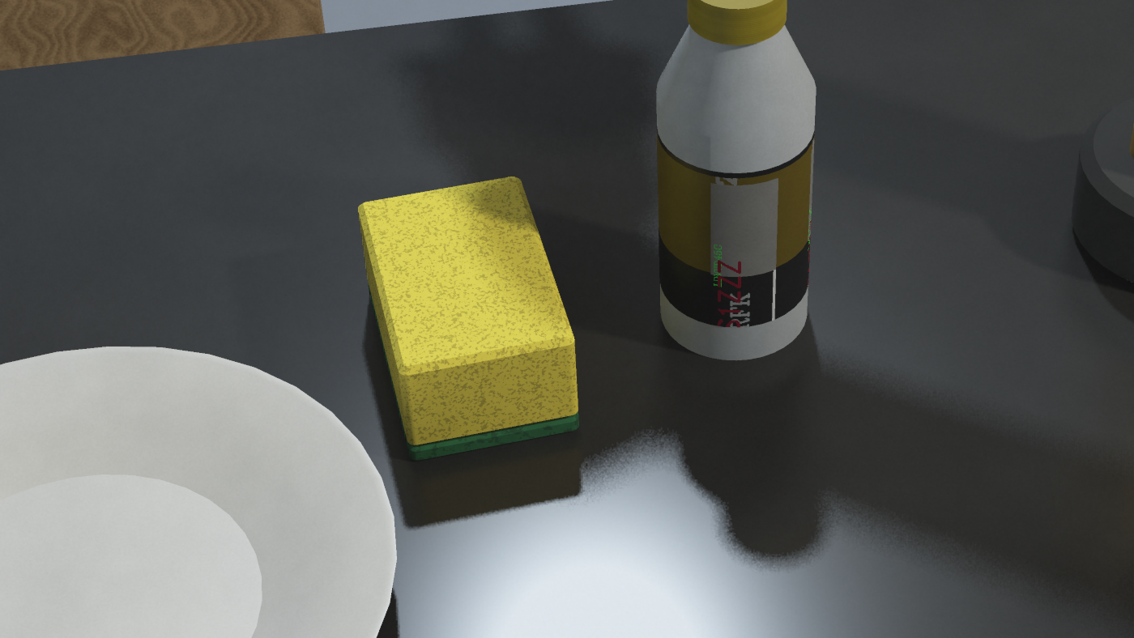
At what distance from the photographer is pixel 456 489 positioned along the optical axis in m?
0.71

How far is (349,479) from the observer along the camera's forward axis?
27.27 inches

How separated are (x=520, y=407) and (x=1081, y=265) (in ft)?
0.68

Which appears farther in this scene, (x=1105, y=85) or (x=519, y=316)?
(x=1105, y=85)

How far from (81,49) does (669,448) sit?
1330mm

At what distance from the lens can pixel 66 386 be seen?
73.1cm

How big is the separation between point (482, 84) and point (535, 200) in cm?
7.3

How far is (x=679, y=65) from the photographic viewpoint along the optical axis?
69.2cm

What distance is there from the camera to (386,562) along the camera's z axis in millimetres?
664

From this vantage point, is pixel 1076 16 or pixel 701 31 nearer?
pixel 701 31

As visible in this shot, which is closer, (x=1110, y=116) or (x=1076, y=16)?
(x=1110, y=116)

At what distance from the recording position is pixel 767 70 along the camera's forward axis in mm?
682

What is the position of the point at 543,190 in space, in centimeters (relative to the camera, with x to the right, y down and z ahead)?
(-0.8, -4.6, 81.9)

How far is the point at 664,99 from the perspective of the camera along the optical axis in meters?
0.70

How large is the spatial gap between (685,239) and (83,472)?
205 mm

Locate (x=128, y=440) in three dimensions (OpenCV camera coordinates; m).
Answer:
(-0.140, 0.039, 0.722)

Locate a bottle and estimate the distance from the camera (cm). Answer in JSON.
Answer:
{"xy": [735, 181], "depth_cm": 69.8}

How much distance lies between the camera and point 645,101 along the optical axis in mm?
855
